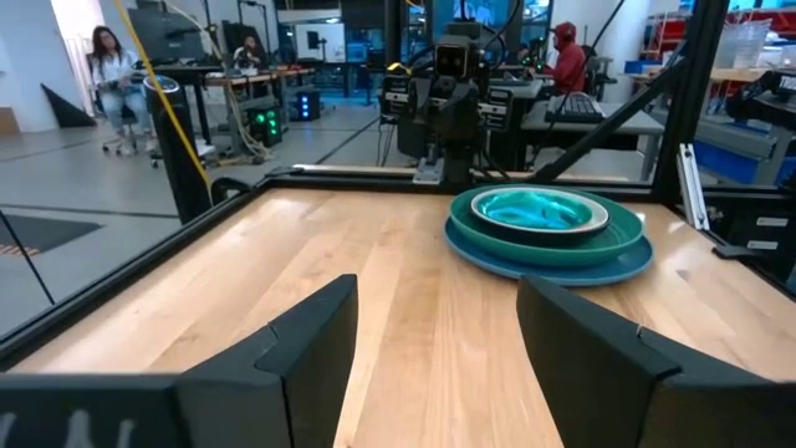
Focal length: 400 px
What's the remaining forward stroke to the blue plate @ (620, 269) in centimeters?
32

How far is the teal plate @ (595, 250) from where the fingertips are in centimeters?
40

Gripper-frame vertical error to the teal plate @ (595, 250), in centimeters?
down 12

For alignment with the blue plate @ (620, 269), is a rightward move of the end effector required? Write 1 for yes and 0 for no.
1

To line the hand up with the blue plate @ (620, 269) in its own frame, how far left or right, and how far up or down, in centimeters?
right 24, then down 15

